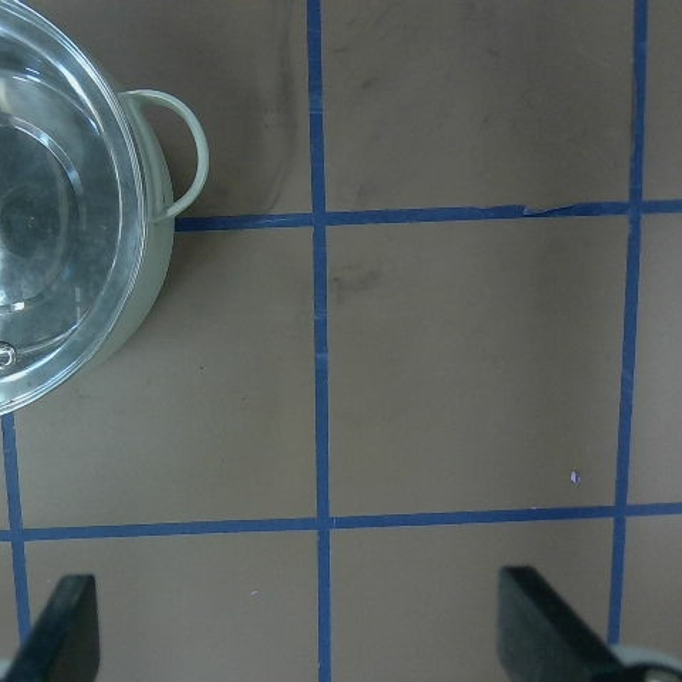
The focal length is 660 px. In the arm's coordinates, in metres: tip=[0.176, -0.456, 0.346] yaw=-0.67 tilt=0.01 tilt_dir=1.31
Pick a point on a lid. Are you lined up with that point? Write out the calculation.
Lid: at (0, 242)
Where the gripper would land: (261, 377)
Error right in the picture ≈ -0.151 m
Error up in the picture ≈ 0.099 m
Picture right, in the arm's axes = (cos(yaw), sin(yaw)) = (cos(-0.67), sin(-0.67)) = (0.784, -0.621)
Picture up, in the arm's axes = (-sin(yaw), cos(yaw)) = (0.621, 0.784)
Move = error right × picture right + error up × picture up = -0.151 × (0.784, -0.621) + 0.099 × (0.621, 0.784) = (-0.057, 0.171) m
New position = tip + move = (0.176, -0.456) + (-0.057, 0.171) = (0.119, -0.285) m
Length of the move = √((-0.057)² + 0.171²) = 0.180 m
Lined up (within 0.02 m)? 0.180 ≥ 0.02, so no
